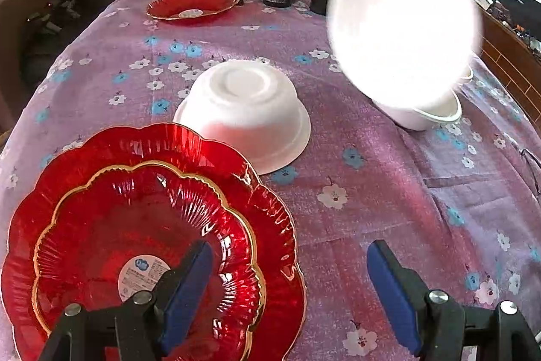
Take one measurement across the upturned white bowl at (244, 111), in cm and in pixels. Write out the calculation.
Real span ≈ 11.5 cm
Edge pixels: (197, 77), (306, 145)
Span in pixels = sqrt((306 - 197)^2 + (145 - 77)^2) = 128 px
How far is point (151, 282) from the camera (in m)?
0.146
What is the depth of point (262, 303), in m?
0.131
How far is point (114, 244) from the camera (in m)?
0.154
